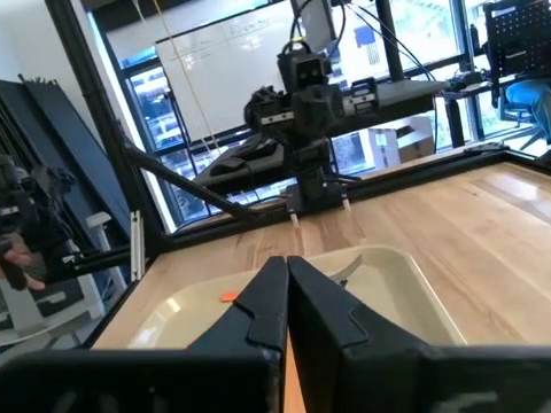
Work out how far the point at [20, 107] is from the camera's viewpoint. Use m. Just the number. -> 2.66
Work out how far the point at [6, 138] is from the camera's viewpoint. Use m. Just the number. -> 2.59
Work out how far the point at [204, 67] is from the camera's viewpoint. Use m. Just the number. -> 3.45
